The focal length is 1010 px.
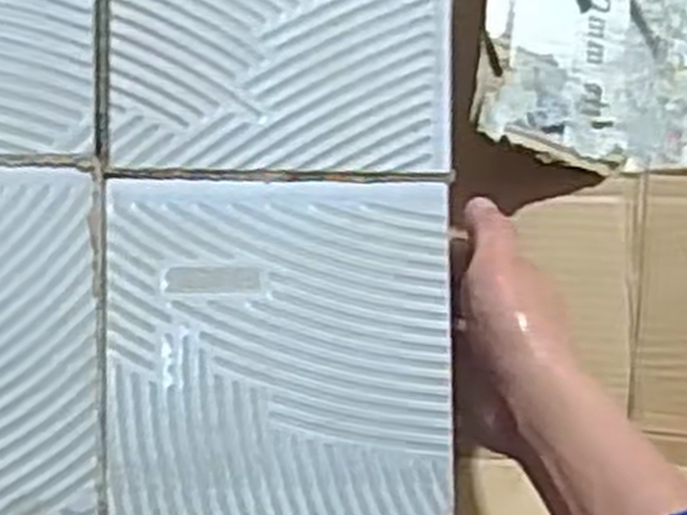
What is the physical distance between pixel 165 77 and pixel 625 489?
25.6 centimetres

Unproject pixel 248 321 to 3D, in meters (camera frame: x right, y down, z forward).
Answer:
(-0.042, 0.027, 0.429)

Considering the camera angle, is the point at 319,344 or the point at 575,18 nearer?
the point at 319,344

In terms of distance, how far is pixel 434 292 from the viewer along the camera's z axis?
1.481 ft

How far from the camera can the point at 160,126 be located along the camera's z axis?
16.73 inches

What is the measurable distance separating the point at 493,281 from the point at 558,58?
0.530 ft

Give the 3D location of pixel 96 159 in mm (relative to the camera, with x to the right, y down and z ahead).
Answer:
(-105, -41, 417)

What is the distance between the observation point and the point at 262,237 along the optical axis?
0.431 meters

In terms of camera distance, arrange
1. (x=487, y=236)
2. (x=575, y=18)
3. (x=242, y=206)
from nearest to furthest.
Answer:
(x=242, y=206) → (x=487, y=236) → (x=575, y=18)

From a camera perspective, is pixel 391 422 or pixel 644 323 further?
pixel 644 323

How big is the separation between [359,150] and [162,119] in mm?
87

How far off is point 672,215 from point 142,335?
1.069ft

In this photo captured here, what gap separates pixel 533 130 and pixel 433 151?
0.126 meters

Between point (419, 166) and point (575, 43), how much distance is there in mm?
185

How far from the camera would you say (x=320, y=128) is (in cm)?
44.3

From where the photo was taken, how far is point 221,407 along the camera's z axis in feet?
1.386

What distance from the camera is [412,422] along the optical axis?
443 mm

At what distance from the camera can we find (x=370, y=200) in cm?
44.6

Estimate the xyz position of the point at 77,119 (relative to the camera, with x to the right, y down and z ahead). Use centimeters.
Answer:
(-11.3, -5.8, 41.6)

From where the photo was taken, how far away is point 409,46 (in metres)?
0.453

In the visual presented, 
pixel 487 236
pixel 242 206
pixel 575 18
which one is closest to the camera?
pixel 242 206

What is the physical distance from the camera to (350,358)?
439 millimetres

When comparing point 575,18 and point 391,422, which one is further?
point 575,18
